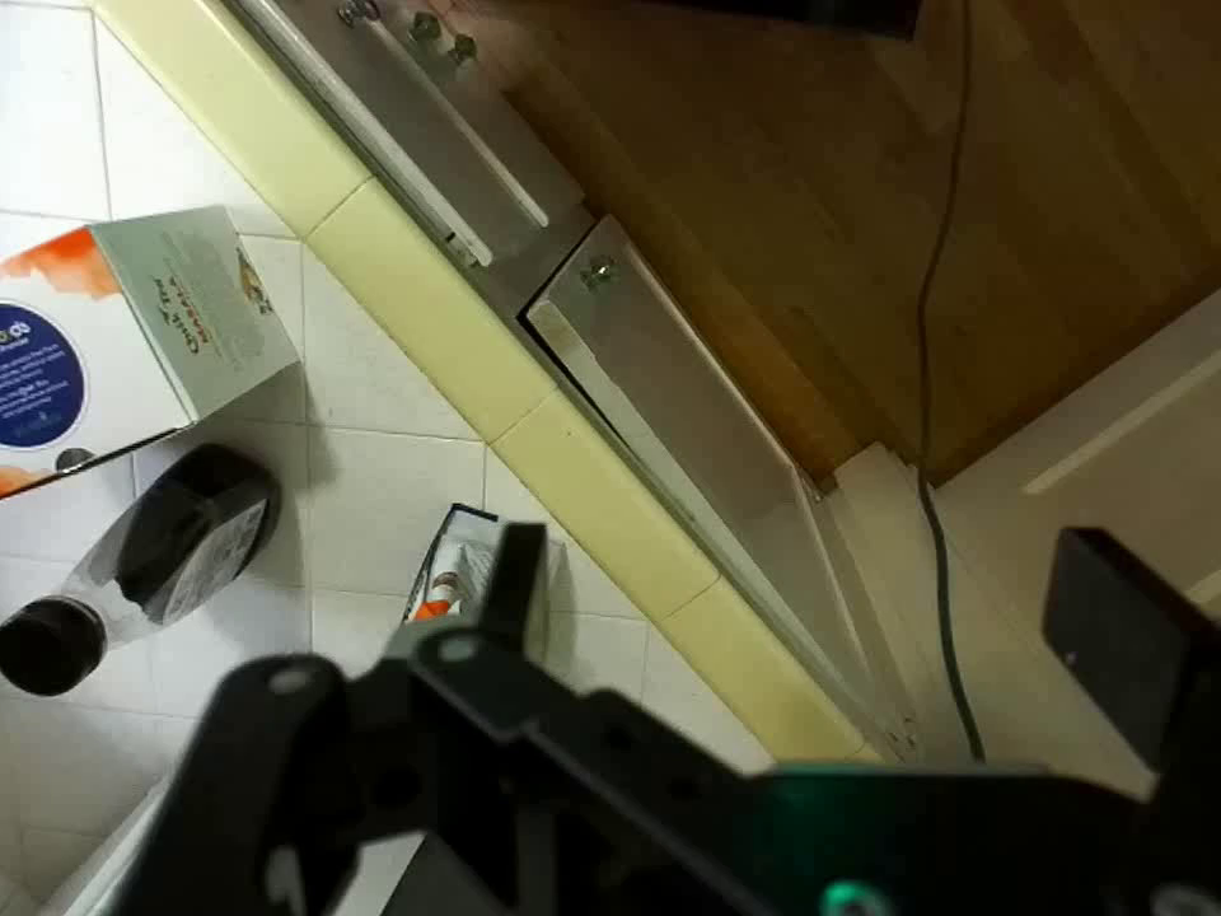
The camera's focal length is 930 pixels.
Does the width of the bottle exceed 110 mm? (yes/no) No.
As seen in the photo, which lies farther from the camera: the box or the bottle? The bottle.
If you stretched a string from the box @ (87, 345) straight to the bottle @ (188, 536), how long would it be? 113 mm.
